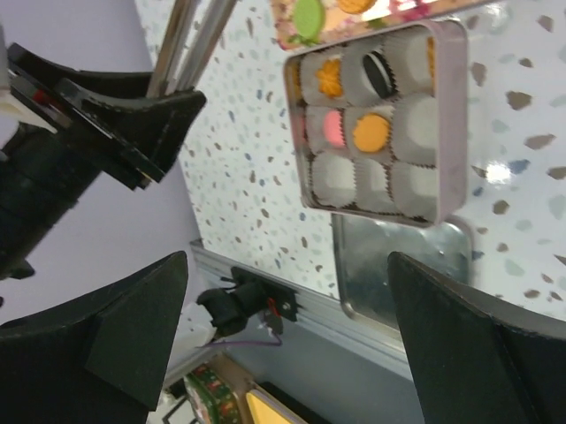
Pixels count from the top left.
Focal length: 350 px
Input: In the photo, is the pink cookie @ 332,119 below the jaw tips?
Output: no
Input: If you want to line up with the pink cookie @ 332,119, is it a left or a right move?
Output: right
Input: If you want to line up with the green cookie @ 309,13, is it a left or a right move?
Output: right
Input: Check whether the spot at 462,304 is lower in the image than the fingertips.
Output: yes
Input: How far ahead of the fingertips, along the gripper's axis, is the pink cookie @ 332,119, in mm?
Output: about 276 mm
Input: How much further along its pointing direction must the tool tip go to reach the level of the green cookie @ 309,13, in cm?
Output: about 35.0 cm
